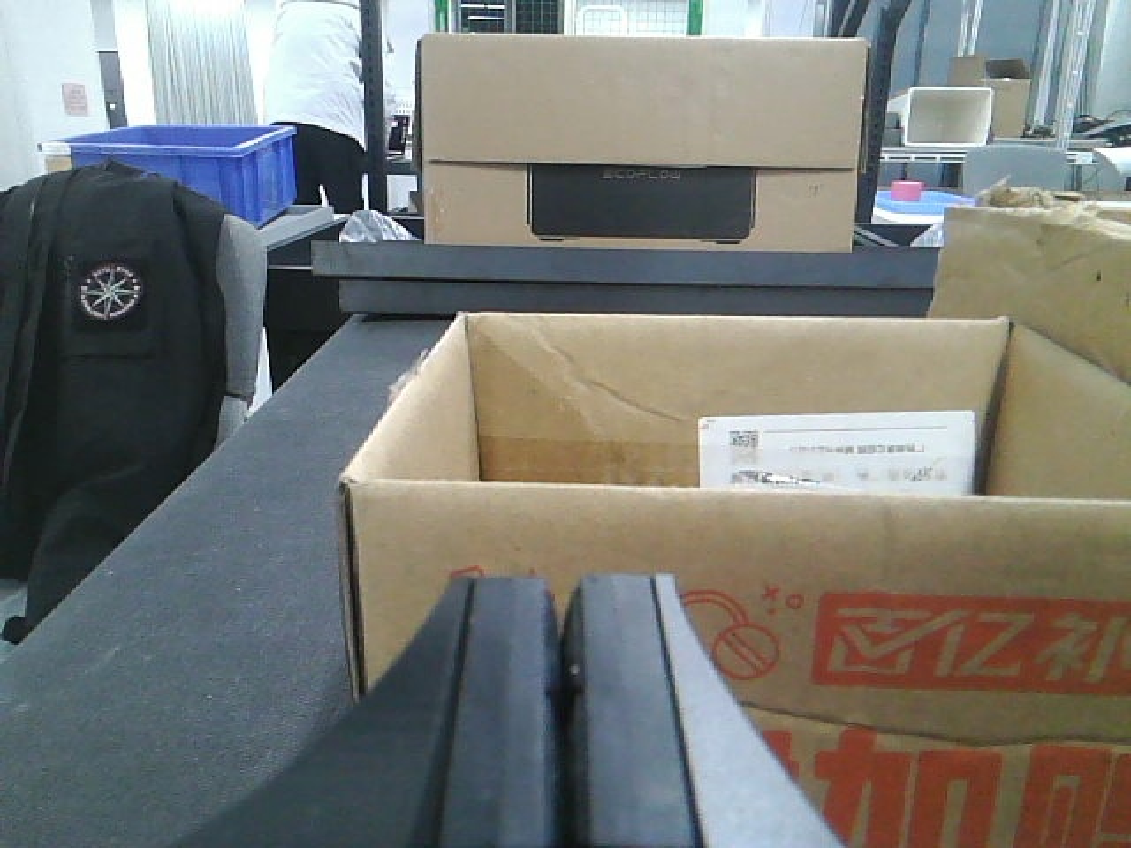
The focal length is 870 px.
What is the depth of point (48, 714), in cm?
34.6
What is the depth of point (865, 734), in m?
0.20
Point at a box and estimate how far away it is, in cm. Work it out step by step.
Position in the image: (614, 142)
Edges: (420, 139), (857, 145)
Size in pixels = sqrt((857 - 420)^2 + (145 - 139)^2) = 437 px
Real size: about 46.2 cm
Depth = focal length * real size / size in pixels = 870 * 46.2 / 437 = 92.0 cm
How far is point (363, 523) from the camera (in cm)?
19.6
